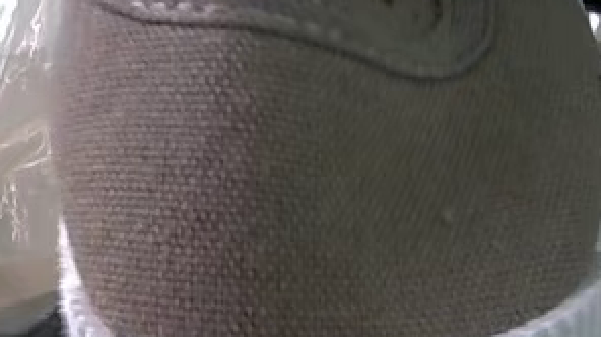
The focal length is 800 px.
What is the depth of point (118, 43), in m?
0.07
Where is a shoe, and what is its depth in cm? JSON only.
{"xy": [334, 122], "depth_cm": 6.9}
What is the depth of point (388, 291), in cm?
7.1
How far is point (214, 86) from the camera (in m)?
0.07
